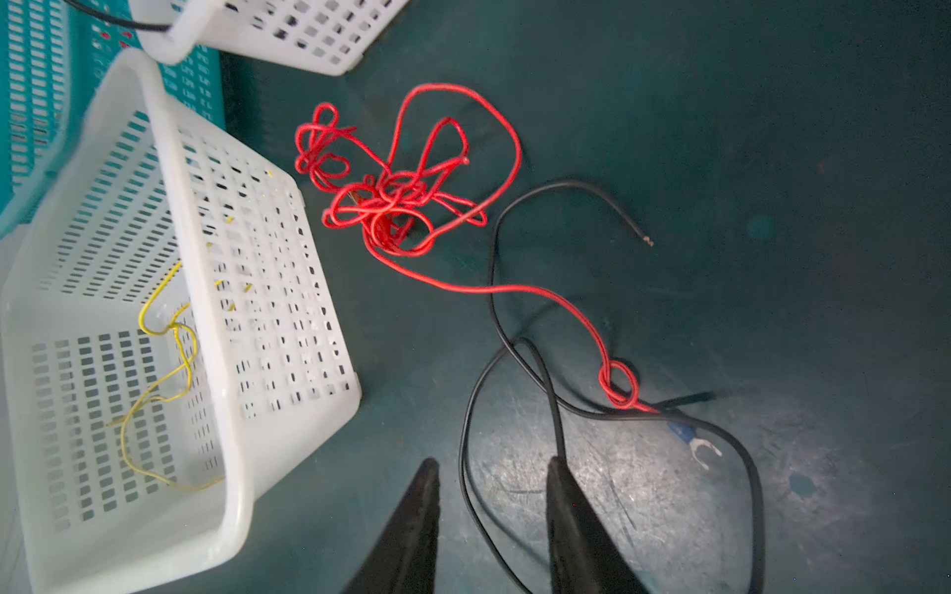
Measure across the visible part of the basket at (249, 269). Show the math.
True size ≈ 24.0 cm
Opposite edges: (146, 55), (203, 570)
Apparent size = √((203 − 146)² + (570 − 55)²) = 518 px
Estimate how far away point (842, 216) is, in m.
0.131
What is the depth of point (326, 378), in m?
0.214
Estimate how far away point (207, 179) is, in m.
0.185
